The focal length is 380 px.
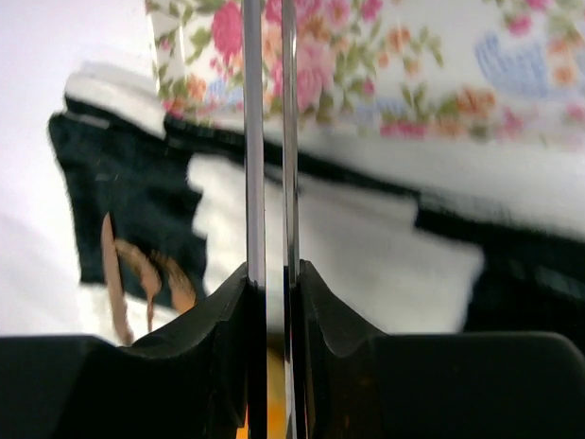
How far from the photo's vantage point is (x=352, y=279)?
6.88 inches

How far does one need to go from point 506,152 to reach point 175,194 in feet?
0.59

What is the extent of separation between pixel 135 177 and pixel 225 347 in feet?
0.64

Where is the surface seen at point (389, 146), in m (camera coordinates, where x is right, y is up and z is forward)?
(0.045, 0.034, 0.173)

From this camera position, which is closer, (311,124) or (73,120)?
(311,124)

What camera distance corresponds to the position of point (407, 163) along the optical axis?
0.17 m

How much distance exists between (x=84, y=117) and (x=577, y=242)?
0.28m

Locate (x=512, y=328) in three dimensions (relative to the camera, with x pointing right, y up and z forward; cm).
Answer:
(8.6, -4.3, 14.5)

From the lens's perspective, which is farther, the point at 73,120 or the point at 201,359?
the point at 73,120

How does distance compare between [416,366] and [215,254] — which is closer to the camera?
[416,366]

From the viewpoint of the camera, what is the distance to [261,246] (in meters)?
0.12

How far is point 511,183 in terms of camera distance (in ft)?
0.49

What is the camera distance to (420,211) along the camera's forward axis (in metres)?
0.16

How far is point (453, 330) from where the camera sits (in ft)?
0.50

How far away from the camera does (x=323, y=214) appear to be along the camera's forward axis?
0.17 metres

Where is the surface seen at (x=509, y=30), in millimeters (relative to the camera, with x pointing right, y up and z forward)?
(79, 69, 135)

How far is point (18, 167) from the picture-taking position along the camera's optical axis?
368mm

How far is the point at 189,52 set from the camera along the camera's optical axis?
21.5 centimetres

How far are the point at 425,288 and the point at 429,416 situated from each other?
13.4 centimetres

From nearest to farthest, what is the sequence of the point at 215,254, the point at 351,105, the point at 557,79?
1. the point at 557,79
2. the point at 351,105
3. the point at 215,254

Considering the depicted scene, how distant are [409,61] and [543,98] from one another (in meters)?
0.05

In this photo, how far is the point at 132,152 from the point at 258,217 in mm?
155

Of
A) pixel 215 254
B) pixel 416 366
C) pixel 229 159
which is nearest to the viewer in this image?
pixel 416 366
